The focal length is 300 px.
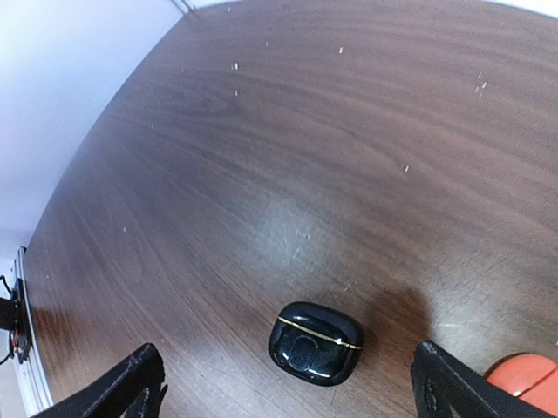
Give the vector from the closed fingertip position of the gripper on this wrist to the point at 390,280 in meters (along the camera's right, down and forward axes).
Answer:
(0.062, -0.011, 0.072)

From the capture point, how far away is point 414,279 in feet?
0.52

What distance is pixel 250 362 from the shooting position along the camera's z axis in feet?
0.59

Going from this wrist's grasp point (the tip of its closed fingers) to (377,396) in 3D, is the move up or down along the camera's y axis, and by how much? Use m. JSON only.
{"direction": "down", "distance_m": 0.053}

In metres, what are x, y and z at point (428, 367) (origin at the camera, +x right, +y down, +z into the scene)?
(0.049, 0.054, 0.081)

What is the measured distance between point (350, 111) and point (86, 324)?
36.6 centimetres

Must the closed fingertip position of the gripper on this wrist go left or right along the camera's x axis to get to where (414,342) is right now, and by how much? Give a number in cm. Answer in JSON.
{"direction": "right", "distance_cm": 7.2}

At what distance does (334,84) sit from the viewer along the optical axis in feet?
0.81

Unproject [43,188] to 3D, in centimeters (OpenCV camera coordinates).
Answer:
(-53.9, -4.2, 51.2)

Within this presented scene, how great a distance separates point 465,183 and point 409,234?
5.1 cm

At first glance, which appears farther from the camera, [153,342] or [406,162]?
[153,342]

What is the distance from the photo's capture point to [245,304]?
201 mm

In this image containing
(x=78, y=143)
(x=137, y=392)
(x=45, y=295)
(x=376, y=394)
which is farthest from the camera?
(x=78, y=143)

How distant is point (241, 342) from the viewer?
19.0 cm

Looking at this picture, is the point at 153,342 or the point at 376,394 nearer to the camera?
the point at 376,394

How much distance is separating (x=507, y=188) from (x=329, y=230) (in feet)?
0.40

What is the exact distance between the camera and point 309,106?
250 mm

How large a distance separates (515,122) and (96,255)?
44.8 centimetres

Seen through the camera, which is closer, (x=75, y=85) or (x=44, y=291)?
(x=44, y=291)

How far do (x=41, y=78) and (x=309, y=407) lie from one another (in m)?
0.71

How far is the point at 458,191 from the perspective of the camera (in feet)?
0.54

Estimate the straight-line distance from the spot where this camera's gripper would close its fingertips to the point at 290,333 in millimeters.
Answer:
66

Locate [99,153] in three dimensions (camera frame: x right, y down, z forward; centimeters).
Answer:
(-31.5, -9.2, 43.6)

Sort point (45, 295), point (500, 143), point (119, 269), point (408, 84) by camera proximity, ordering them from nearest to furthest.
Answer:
point (500, 143), point (408, 84), point (119, 269), point (45, 295)

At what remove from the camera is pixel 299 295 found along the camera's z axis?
186 millimetres

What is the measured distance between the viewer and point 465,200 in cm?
16.0

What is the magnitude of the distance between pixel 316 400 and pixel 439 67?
0.26 metres
